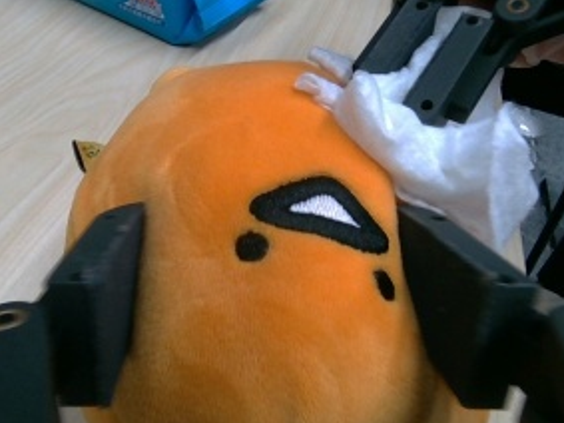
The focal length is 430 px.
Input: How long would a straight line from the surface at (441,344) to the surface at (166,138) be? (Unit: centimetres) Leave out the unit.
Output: 7.1
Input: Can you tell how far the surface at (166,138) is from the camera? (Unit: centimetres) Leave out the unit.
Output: 9.9
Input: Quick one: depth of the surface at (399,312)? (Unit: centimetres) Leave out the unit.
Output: 8.6
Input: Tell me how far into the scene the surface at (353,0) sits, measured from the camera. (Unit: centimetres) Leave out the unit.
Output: 40.2
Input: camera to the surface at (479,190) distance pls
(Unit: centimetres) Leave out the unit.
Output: 11.2
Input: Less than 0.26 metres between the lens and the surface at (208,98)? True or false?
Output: True
